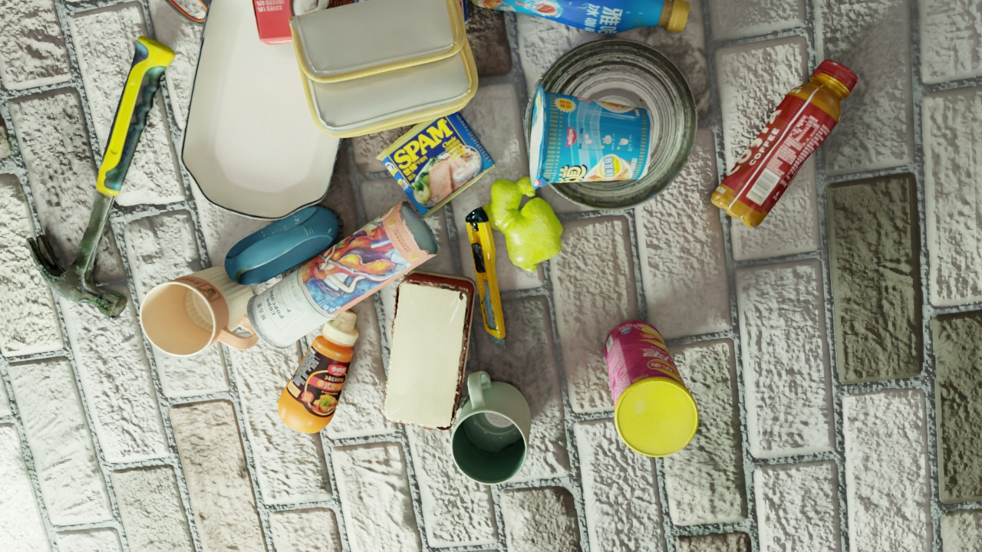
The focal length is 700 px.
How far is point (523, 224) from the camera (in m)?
0.757
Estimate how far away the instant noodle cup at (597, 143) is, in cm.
70.0
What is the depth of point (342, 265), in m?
0.739
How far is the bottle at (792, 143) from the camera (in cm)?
71.5
